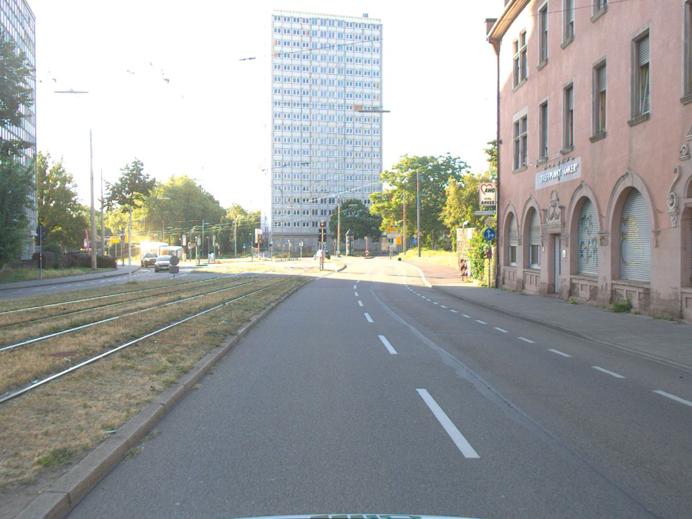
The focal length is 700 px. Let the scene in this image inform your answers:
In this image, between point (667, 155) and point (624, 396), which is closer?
point (624, 396)

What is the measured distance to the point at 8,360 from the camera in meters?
8.81

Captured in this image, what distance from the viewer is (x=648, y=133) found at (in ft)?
59.5

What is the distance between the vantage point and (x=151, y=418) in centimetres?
629

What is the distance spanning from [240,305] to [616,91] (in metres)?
12.3

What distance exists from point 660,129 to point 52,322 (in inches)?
583

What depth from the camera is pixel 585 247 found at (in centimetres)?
2365

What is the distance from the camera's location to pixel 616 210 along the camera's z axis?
2035 centimetres

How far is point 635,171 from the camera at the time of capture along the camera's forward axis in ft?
62.1

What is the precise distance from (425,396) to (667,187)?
11.8 metres

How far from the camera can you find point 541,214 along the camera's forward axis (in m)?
27.7

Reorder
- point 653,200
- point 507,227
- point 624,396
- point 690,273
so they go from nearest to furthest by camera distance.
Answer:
point 624,396 < point 690,273 < point 653,200 < point 507,227

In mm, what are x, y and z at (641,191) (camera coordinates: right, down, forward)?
(7762, -1712, 18569)

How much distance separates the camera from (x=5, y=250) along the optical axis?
3944 cm

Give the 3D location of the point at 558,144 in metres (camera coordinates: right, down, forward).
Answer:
(7.71, -3.98, 25.54)

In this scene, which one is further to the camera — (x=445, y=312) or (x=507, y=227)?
(x=507, y=227)

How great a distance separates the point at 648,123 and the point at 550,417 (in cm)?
1327

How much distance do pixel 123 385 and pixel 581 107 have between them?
1955 centimetres

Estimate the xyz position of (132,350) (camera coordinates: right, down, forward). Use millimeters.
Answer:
(-3180, 1282, 10320)

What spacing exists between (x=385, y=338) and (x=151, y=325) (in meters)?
4.62

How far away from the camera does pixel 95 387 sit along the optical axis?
24.4 ft

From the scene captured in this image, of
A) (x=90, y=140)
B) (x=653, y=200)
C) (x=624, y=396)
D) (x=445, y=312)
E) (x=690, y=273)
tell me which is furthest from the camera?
(x=90, y=140)
